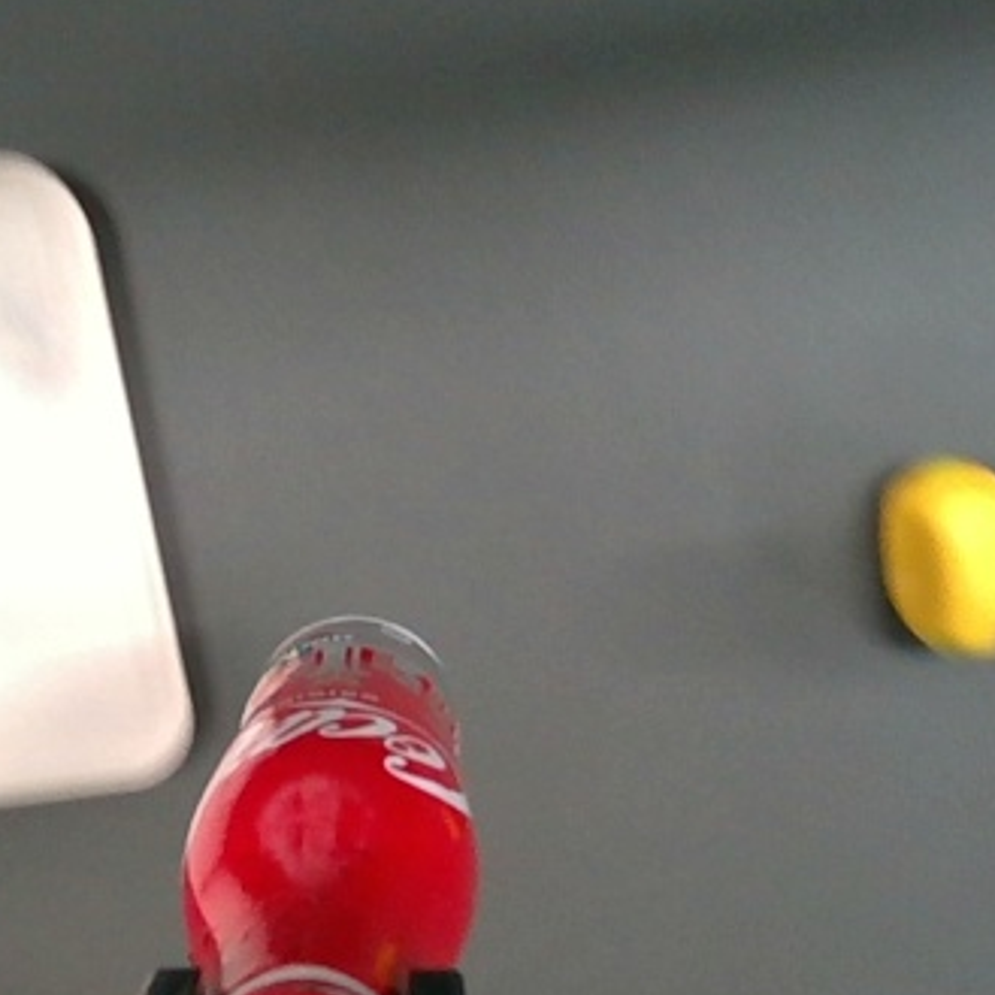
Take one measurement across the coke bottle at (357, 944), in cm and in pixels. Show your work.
Actual span: about 4.4 cm
Opposite edges: (188, 943), (463, 946)
Apparent span = sqrt((463 - 188)^2 + (946 - 943)^2) = 275 px
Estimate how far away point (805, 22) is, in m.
0.45
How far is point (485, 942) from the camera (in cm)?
56.2
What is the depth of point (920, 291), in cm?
47.5
